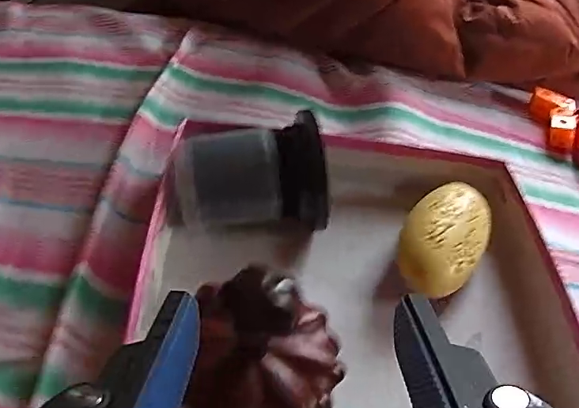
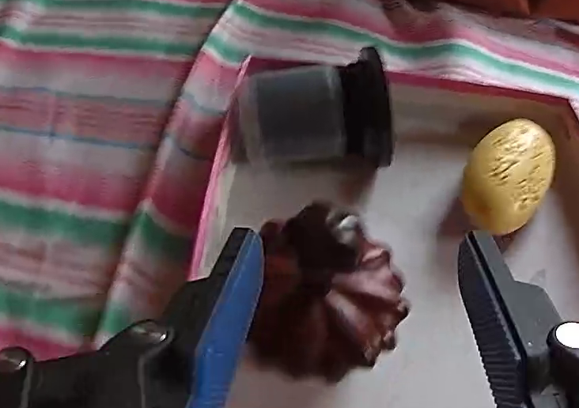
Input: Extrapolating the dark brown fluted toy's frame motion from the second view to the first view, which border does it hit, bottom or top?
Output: bottom
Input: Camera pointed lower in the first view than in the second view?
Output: no
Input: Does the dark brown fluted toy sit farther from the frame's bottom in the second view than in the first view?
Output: yes
